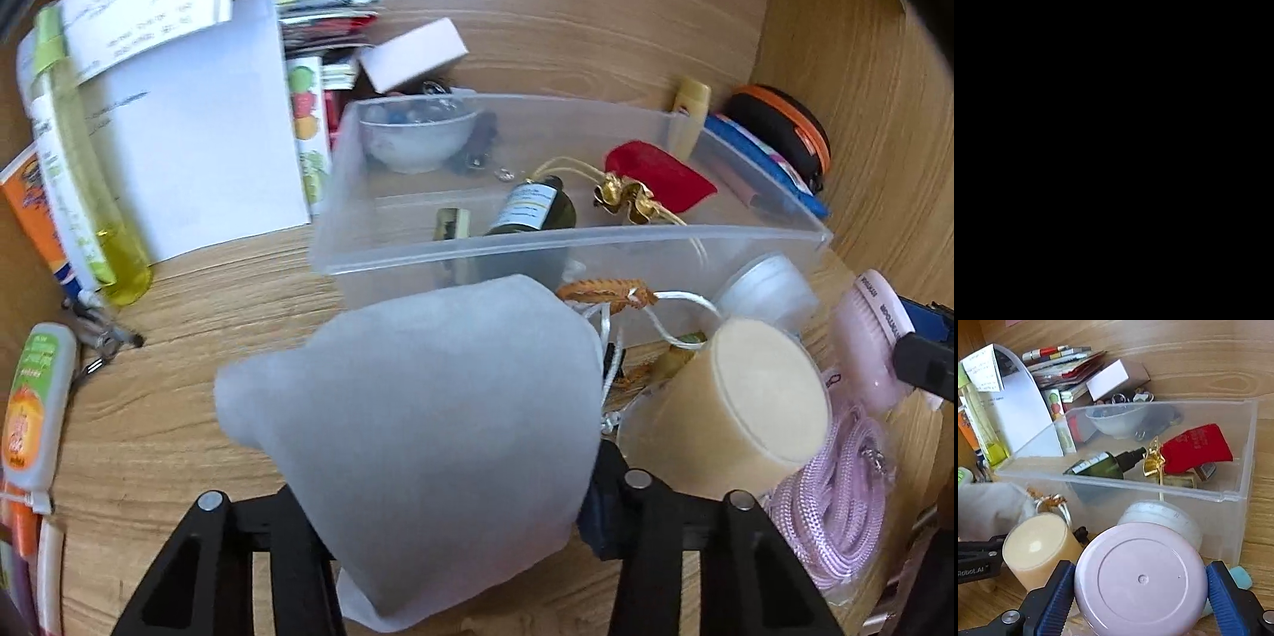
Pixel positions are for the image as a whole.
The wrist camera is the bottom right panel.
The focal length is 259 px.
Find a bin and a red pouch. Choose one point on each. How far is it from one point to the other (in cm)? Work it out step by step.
Bin: at (1227, 517), depth ~ 15.8 cm
Red pouch: at (1195, 447), depth ~ 24.0 cm
Offset across the image ~ 6.2 cm
Depth offset = 24.0 - 15.8 = 8.2 cm
Distance = sqrt(offset across the image**2 + depth offset**2) = sqrt(6.2**2 + 8.2**2) = 10.3 cm
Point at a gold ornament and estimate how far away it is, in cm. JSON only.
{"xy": [1152, 462], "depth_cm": 25.6}
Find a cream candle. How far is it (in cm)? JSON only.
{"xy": [1039, 548], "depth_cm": 16.4}
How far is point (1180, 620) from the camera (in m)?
0.096
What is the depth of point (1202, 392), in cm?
38.0
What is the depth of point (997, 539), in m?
0.201
